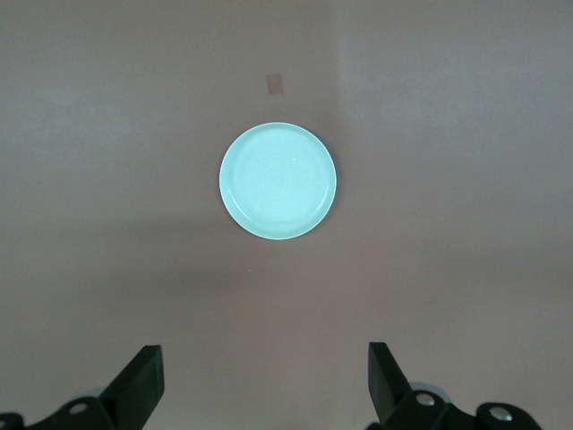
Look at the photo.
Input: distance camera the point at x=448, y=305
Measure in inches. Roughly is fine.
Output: 23 in
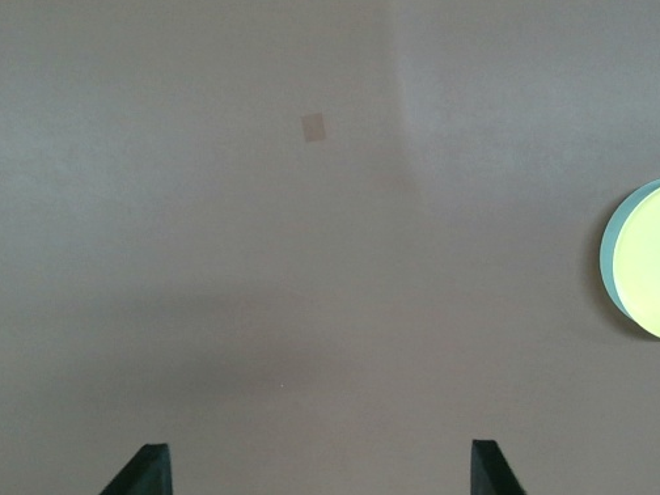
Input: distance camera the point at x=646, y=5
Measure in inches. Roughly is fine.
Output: 21 in
